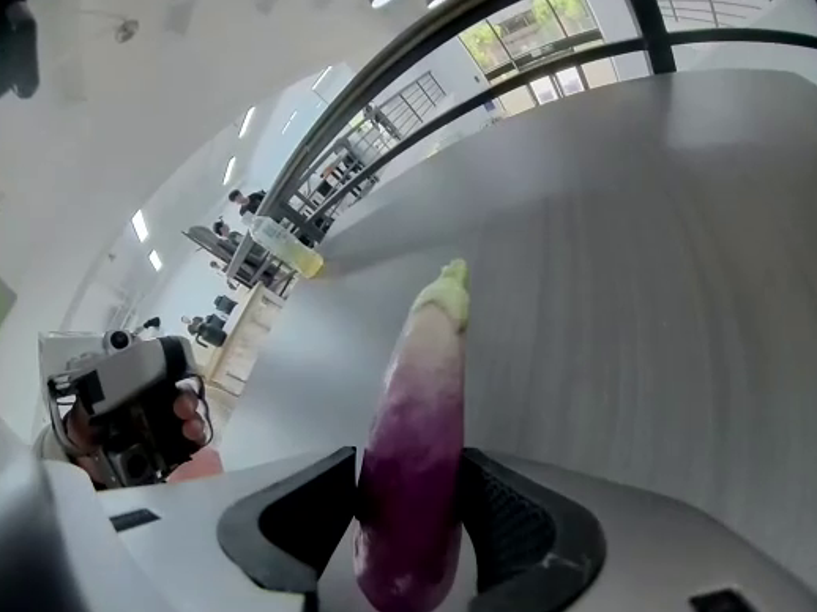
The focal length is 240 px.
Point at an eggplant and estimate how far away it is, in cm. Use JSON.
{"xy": [406, 535], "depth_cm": 7.5}
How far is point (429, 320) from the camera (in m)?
0.10
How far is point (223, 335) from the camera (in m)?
1.49
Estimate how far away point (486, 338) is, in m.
0.17
